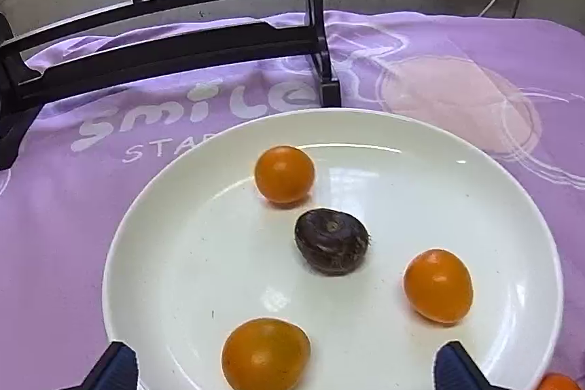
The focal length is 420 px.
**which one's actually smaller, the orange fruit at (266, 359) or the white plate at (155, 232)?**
the orange fruit

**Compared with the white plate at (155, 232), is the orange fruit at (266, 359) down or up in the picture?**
down

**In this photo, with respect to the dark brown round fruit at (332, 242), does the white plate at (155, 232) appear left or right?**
left

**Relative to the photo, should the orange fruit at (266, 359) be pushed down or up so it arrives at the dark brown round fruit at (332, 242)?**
up

